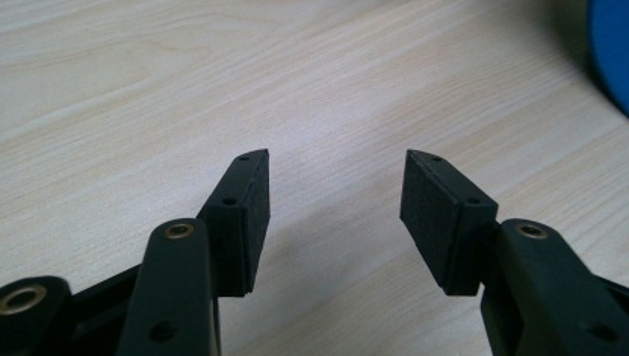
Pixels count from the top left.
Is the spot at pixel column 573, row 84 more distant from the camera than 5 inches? yes
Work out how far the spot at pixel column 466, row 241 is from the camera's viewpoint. 2.9 inches
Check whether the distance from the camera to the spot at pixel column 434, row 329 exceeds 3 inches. yes
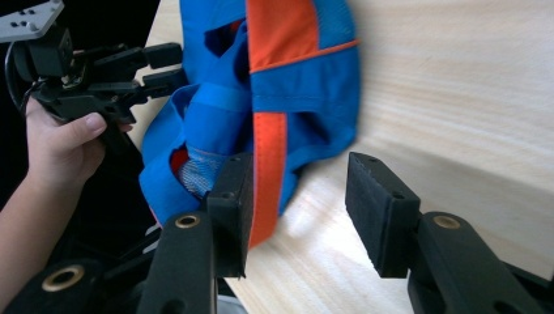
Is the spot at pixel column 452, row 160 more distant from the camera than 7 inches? no
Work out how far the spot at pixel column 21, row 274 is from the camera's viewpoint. 12.7 inches
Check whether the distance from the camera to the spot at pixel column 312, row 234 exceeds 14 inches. no
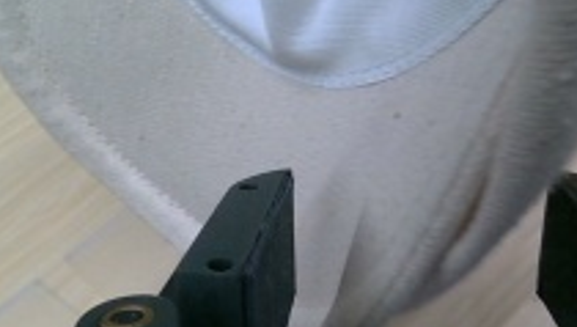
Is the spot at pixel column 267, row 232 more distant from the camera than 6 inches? no
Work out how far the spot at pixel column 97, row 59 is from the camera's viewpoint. 8.6 inches
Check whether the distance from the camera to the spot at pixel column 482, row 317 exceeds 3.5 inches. yes
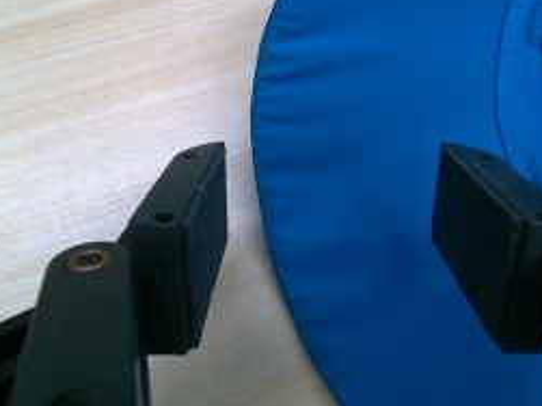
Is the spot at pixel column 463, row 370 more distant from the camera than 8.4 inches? no
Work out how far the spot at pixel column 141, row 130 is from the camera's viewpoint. 5.1 inches
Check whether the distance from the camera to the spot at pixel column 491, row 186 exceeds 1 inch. yes
